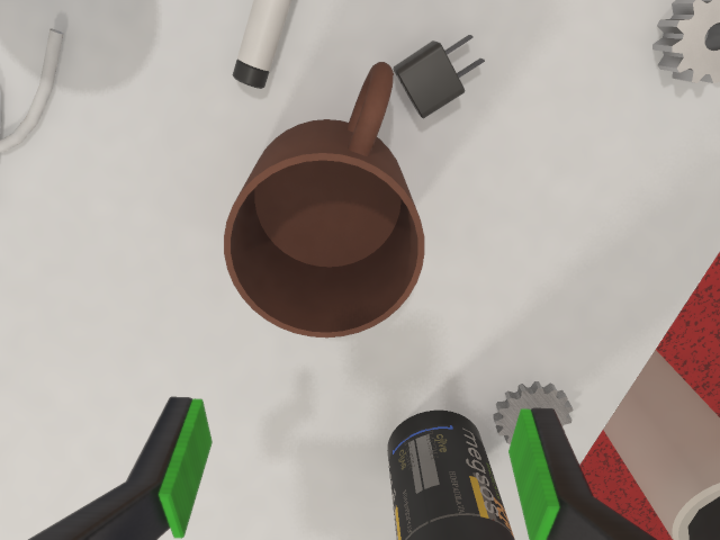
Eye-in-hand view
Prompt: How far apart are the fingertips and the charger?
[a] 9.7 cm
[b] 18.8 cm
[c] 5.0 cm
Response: b

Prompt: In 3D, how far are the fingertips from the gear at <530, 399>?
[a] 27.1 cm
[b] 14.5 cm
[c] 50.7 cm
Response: a

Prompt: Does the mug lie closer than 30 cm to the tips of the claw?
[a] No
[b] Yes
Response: b

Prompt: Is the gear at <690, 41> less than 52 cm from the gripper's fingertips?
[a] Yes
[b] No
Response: a

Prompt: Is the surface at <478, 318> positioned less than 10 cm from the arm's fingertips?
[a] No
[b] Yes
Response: a

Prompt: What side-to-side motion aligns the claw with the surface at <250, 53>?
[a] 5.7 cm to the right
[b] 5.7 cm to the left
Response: b

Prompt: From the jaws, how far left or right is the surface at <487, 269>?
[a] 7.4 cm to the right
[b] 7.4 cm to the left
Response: a

